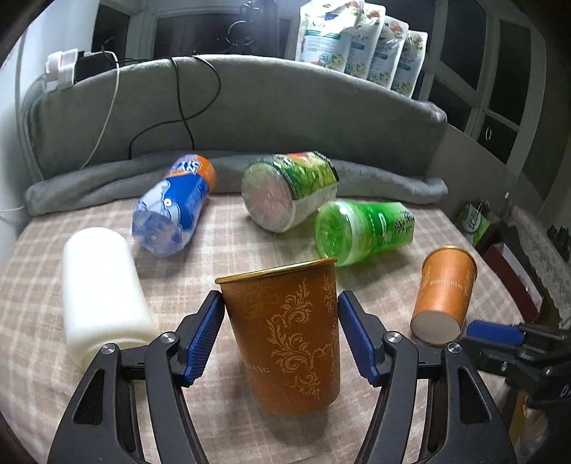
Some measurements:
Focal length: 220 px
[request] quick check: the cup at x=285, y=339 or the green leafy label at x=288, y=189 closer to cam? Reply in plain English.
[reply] That's the cup.
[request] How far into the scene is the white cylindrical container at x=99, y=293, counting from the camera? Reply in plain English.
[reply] Around 9.4 cm.
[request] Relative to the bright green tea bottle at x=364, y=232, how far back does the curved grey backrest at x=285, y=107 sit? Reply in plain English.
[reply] It's 8.7 cm deeper.
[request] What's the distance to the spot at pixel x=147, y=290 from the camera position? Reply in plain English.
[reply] Roughly 17.4 cm from the viewpoint.
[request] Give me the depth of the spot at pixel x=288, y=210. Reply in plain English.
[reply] Roughly 21.8 cm from the viewpoint.
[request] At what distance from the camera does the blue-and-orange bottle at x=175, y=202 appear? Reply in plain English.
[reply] Estimated at 18.2 cm.
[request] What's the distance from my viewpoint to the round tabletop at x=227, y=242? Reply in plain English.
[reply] 23.9 cm.
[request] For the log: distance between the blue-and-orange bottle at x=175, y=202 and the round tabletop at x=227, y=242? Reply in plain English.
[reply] Close to 7.7 cm.
